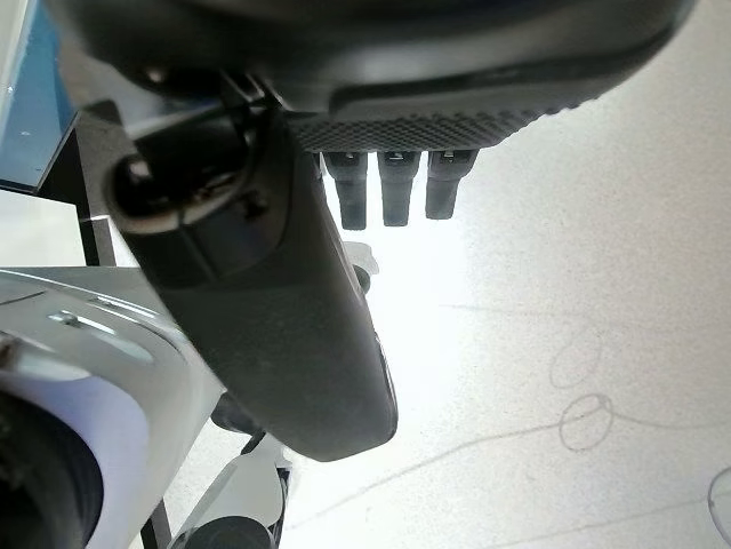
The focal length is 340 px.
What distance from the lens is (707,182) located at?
0.601 meters

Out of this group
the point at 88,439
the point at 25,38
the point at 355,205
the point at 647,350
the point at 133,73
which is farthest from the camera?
the point at 647,350

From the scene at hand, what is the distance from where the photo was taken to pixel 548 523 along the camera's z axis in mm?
644

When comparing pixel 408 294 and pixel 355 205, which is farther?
pixel 408 294

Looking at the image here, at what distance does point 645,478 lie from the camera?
2.048ft

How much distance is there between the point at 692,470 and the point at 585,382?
0.253m

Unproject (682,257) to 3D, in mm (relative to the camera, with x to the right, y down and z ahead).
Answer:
(563, -50, 607)

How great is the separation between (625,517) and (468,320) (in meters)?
0.462

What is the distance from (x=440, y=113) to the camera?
0.200 feet

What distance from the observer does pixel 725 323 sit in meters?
0.602

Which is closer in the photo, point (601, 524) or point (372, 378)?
point (372, 378)

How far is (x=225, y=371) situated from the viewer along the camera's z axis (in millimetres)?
69

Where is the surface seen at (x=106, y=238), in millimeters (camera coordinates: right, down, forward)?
(-471, -87, 628)

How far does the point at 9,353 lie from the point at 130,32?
2.70 inches

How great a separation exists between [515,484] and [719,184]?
651 mm

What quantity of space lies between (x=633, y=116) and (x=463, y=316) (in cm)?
46.7

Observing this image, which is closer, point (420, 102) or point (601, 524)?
point (420, 102)

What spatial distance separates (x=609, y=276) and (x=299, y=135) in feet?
2.339

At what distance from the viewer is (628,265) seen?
0.617m

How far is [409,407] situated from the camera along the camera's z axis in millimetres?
665

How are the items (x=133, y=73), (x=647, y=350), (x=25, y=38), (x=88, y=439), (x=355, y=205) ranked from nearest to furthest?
(x=133, y=73) < (x=88, y=439) < (x=355, y=205) < (x=25, y=38) < (x=647, y=350)

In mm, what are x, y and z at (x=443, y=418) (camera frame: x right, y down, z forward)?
(151, 253, 659)

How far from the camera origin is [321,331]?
70mm
